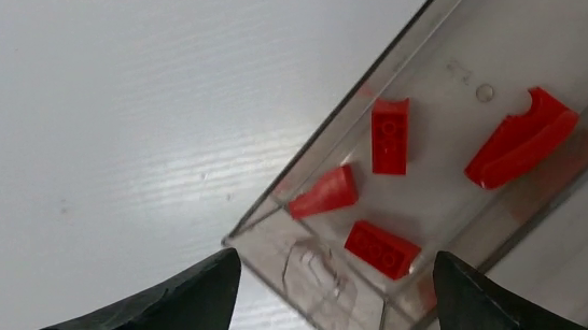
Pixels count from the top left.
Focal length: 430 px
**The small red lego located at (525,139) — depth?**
about 17.4 cm

